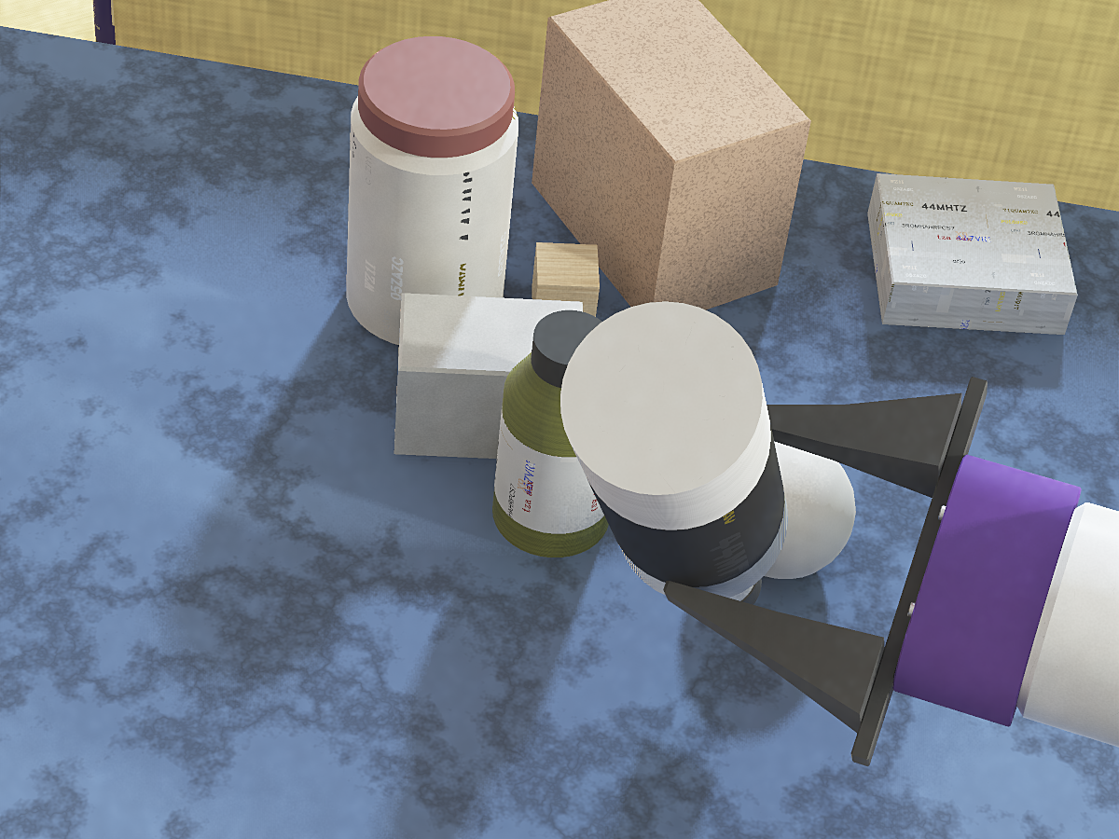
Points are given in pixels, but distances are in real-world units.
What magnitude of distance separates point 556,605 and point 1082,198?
76.5cm

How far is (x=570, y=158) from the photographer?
1096mm

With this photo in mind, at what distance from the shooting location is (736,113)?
103.5 cm

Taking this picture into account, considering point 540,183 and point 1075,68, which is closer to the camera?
point 540,183

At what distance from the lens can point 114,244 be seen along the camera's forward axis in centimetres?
109.1

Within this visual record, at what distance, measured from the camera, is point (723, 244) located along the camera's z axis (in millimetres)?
1065

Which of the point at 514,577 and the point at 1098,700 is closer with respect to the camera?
the point at 1098,700

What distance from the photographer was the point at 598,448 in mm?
716

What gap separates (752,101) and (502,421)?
19.3cm

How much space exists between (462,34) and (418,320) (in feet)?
2.083

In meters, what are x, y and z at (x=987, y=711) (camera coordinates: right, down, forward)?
(0.138, 0.094, 0.785)

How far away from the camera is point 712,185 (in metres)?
1.033

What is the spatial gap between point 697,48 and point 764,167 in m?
0.065

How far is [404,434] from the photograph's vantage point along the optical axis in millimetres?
1007

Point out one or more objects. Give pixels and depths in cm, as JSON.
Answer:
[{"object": "box", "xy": [970, 254], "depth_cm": 109.4}]

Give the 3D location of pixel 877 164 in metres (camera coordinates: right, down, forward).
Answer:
(0.211, -0.170, 1.621)

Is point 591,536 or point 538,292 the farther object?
point 538,292

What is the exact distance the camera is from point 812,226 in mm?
1138
